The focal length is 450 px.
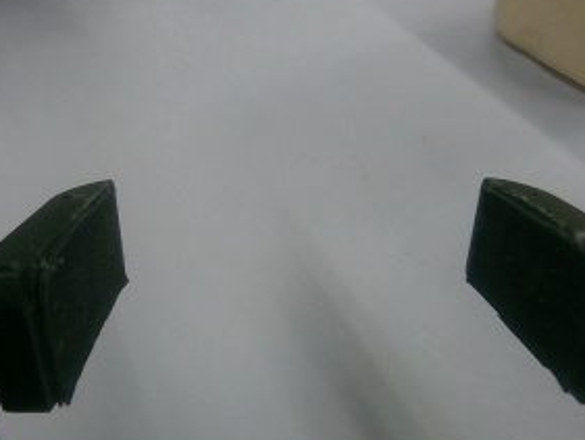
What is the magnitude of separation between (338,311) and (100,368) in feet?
0.29

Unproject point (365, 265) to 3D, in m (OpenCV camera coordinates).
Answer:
(0.028, 0.018, 0.176)

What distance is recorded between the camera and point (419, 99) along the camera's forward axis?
224mm

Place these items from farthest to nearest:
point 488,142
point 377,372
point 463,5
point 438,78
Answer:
point 463,5, point 438,78, point 488,142, point 377,372

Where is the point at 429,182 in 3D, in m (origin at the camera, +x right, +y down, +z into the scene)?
(0.058, -0.016, 0.196)

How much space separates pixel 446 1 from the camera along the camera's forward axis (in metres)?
0.27

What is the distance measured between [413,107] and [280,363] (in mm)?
137

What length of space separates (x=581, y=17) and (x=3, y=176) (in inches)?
10.66

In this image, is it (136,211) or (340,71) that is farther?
(340,71)

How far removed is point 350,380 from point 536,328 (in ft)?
0.26

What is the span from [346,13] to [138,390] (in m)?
0.23

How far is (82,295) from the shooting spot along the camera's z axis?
0.260ft

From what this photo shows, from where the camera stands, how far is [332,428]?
0.475 ft

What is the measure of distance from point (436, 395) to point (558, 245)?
87mm

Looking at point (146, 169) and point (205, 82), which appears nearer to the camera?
point (146, 169)

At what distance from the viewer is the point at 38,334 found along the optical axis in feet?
0.22

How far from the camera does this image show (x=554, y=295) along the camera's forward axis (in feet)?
0.27

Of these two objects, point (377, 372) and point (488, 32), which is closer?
point (377, 372)

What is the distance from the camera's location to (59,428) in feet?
0.48

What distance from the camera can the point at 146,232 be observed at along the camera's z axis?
0.19m

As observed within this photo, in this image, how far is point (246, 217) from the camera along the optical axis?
0.19 m

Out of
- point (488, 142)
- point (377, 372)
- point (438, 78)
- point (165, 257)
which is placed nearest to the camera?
point (377, 372)

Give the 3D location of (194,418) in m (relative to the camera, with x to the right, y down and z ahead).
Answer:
(-0.033, 0.066, 0.148)
